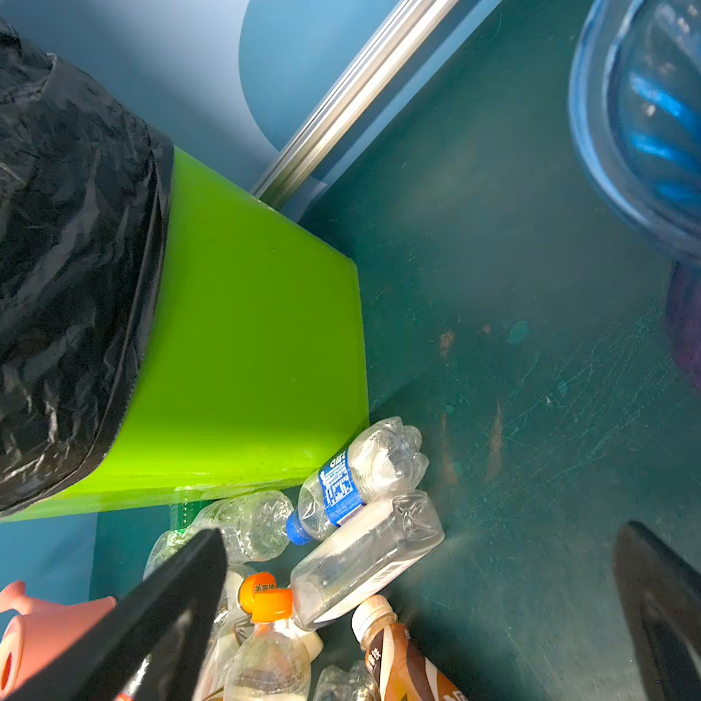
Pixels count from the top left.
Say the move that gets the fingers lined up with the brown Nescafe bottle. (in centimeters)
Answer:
0.1 centimeters right / 23.4 centimeters down
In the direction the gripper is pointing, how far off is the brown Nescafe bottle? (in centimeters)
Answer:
7.5 centimeters
